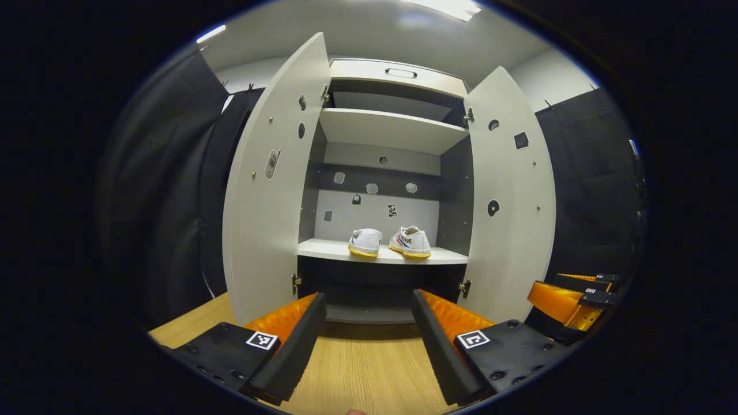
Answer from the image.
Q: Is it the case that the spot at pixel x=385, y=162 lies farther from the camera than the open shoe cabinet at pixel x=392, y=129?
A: Yes
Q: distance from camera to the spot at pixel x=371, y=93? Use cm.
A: Approximately 61.1cm
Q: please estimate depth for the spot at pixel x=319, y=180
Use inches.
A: Approximately 26.8in
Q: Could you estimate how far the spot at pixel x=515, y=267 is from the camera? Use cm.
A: Approximately 29.7cm
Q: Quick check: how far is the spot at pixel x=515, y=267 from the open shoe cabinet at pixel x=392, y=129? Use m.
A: Approximately 0.622m
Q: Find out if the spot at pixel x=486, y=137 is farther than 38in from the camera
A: No
